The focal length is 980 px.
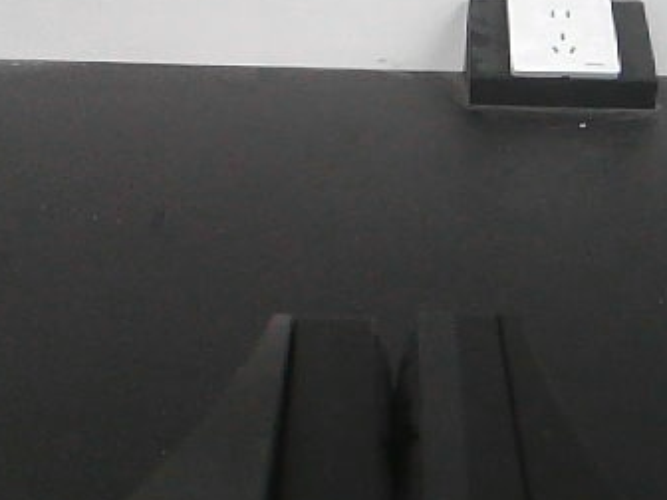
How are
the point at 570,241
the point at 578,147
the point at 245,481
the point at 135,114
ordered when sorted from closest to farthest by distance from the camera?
the point at 245,481
the point at 570,241
the point at 578,147
the point at 135,114

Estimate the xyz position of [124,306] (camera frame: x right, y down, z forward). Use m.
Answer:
(-0.100, 0.026, 0.487)

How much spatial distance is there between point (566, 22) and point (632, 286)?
0.324m

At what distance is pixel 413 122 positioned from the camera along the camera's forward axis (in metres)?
0.711

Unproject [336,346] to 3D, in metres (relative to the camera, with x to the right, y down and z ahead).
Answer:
(0.000, 0.011, 0.112)

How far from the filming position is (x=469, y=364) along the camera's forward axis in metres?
0.104

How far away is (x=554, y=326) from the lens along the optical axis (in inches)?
18.43

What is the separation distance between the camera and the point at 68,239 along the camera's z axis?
54.9cm

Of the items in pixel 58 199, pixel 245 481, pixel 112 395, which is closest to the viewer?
pixel 245 481

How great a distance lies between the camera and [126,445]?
39.7cm

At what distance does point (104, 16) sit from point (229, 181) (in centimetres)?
28.0

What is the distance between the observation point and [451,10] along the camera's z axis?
795 mm

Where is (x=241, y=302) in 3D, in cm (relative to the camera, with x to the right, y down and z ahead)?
(-4.4, 2.5, 48.8)

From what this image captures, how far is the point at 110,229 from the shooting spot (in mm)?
559

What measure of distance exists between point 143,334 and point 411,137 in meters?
0.285

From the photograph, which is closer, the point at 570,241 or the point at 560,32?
the point at 570,241

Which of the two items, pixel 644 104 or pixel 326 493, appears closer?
pixel 326 493

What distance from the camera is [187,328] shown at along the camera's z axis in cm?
46.8

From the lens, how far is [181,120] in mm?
713

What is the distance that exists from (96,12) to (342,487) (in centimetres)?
77.9

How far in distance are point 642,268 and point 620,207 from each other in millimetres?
75

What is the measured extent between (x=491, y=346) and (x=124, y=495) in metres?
0.290

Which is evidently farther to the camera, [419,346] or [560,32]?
[560,32]
